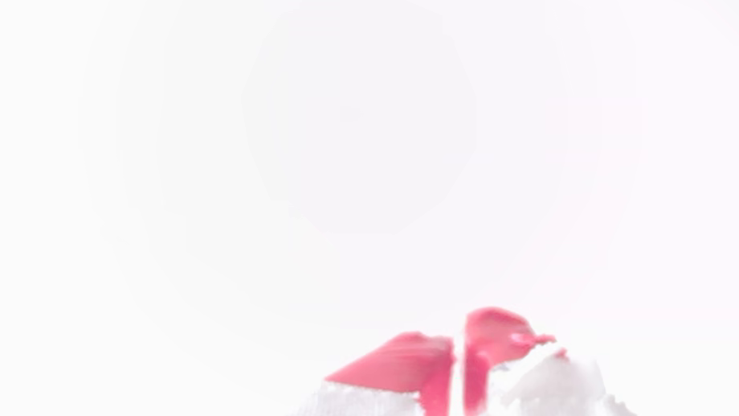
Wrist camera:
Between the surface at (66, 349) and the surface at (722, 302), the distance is 15.4 cm.
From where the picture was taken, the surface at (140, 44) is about 21.4 cm away.
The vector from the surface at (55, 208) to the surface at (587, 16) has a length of 13.0 cm.
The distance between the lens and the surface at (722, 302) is 22.2 cm.
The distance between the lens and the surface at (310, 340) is 21.9 cm.
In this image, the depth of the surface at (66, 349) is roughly 21.9 cm.
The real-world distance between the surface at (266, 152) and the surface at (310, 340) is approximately 4.3 cm.
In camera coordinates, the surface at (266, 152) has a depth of 21.9 cm.
